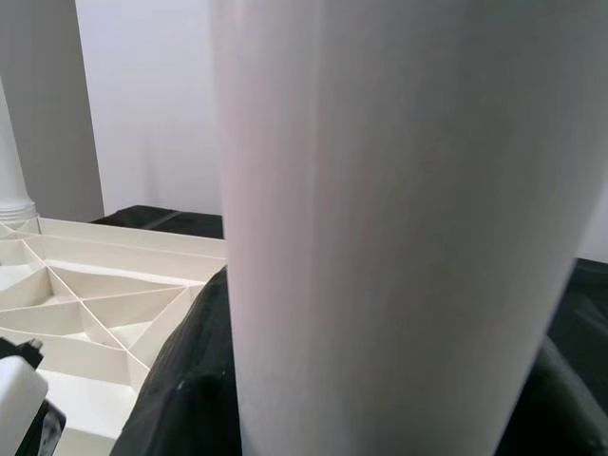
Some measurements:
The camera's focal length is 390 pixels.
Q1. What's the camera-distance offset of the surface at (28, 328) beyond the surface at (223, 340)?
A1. 25.5 centimeters

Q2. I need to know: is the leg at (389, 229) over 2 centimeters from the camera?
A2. Yes

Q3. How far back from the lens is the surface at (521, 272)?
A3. 5.3 centimeters

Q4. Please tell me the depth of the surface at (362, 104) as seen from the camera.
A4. 4.5 centimeters

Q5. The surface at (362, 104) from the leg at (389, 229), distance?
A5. 1.6 centimeters

